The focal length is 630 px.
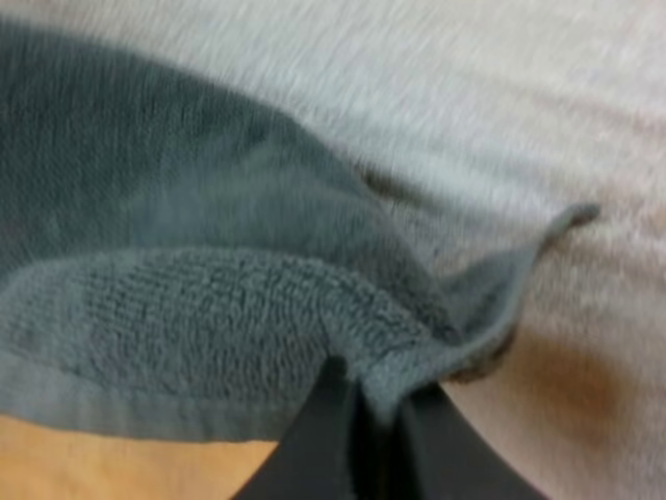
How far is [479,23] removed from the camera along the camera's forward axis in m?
0.358

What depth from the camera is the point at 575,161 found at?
1.116ft

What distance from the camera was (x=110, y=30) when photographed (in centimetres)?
42.9

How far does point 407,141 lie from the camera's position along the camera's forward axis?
366mm

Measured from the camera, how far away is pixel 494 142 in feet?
1.154

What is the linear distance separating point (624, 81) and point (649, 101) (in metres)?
0.016

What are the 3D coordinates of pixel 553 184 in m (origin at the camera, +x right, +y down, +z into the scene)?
(0.114, -0.040, 0.342)

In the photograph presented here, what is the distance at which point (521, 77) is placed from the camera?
35.0 centimetres

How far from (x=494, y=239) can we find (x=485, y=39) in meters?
0.112

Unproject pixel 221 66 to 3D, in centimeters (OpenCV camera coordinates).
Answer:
(-7.5, -12.3, 40.3)

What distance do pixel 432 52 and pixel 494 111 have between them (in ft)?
0.167

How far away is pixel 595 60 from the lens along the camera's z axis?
13.41 inches

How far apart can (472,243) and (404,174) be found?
56 millimetres

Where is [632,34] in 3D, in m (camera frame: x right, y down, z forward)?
(0.154, -0.119, 0.338)

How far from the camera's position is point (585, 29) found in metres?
0.343

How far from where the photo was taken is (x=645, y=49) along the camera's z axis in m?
0.336

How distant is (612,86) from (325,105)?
0.159 metres

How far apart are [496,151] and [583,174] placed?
0.047 meters
